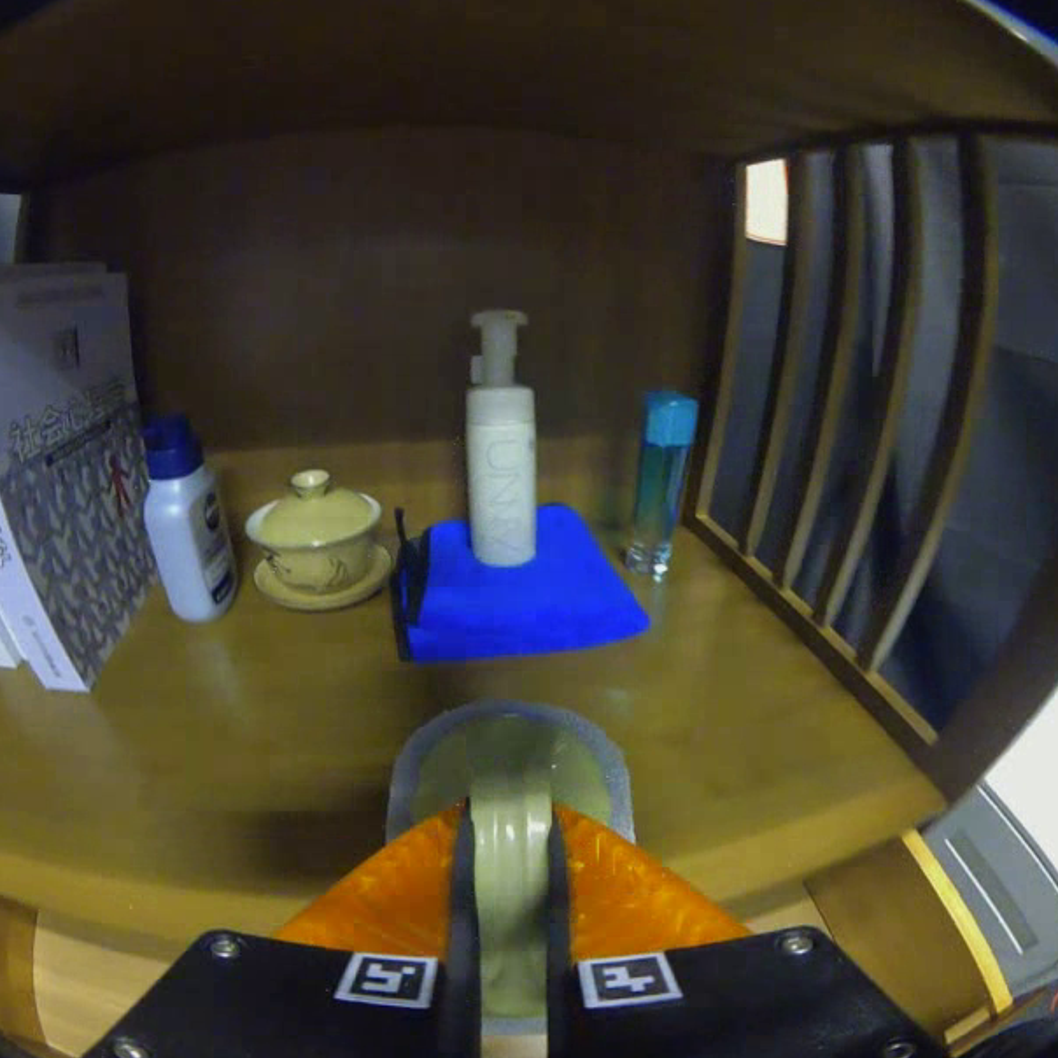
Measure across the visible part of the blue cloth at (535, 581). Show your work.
Physical size ≈ 12.2 cm
Edges: (422, 600), (616, 568)
Size in pixels = √((616 − 422)² + (600 − 568)²) = 197 px
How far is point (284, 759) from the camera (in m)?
0.23
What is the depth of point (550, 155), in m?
0.30
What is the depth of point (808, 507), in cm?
32.1
